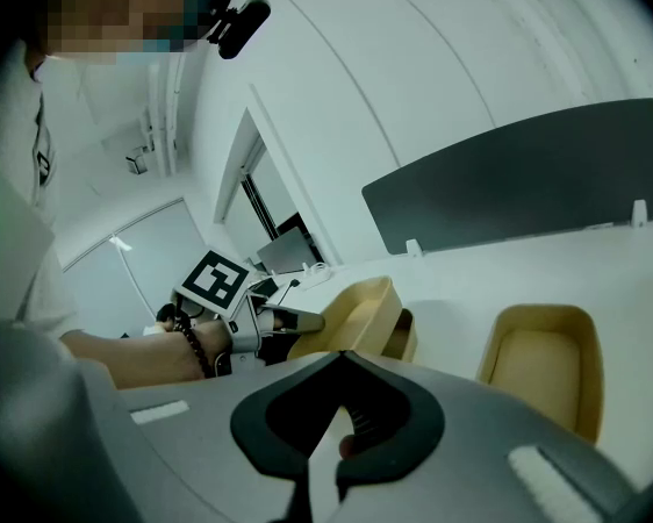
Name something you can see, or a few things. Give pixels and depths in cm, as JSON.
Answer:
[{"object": "held container", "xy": [358, 308], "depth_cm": 29.0}]

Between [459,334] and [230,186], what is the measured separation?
6.945ft

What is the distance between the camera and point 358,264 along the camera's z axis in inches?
27.16

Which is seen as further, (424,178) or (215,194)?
(215,194)

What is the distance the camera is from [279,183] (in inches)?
48.69

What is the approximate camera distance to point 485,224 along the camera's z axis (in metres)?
0.311

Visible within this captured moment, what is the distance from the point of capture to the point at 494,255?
11.47 inches

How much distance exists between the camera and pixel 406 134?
43.1 centimetres

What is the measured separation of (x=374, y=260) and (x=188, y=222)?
2892 mm

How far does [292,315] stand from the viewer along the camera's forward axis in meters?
0.213

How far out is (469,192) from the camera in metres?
0.304

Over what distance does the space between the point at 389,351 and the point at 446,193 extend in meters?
0.369

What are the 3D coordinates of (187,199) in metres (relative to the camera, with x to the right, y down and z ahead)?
(-2.157, -0.965, 2.281)

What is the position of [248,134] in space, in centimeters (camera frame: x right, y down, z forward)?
(-55.7, -88.3, 102.6)

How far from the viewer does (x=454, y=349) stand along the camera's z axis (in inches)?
7.30

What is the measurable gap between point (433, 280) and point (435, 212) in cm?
17.8

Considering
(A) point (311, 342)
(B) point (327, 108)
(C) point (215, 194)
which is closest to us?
(A) point (311, 342)

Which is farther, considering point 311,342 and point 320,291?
point 320,291
